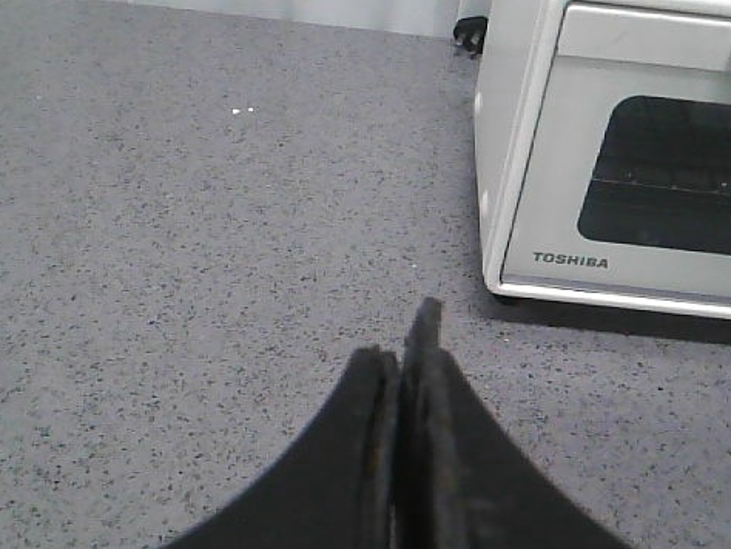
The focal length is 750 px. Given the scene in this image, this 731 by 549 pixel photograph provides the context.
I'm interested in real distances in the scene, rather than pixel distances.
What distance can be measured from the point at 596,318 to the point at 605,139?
0.444 ft

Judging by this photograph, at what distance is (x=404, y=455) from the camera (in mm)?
110

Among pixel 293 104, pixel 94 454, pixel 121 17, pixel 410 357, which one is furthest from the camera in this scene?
pixel 121 17

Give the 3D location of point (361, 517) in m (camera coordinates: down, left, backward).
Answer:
(0.023, 0.000, -0.074)

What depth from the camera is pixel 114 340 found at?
0.415 m

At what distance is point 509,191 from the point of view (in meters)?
0.374

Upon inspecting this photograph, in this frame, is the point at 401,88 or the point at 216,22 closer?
the point at 401,88

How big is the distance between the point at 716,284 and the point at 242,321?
0.262 m

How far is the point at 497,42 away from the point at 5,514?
37.0cm

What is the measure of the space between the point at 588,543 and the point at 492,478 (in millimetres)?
14

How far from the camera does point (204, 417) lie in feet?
1.251

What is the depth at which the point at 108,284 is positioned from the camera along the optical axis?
44.7cm

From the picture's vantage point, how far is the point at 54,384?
1.285 ft

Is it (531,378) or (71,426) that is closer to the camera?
(71,426)

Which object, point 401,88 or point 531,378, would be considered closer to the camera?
point 531,378

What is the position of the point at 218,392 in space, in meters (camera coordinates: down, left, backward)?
(0.059, 0.074, -0.393)

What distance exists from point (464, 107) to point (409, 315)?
0.851ft

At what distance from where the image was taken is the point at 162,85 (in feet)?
2.042

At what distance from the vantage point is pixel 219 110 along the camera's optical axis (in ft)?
1.966

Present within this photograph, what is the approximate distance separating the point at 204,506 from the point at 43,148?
0.315 meters

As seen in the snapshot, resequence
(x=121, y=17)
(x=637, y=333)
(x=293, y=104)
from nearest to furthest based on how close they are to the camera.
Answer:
(x=637, y=333)
(x=293, y=104)
(x=121, y=17)

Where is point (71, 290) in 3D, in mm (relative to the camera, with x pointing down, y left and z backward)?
(9, 165, -442)

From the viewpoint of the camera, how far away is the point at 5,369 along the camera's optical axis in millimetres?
398
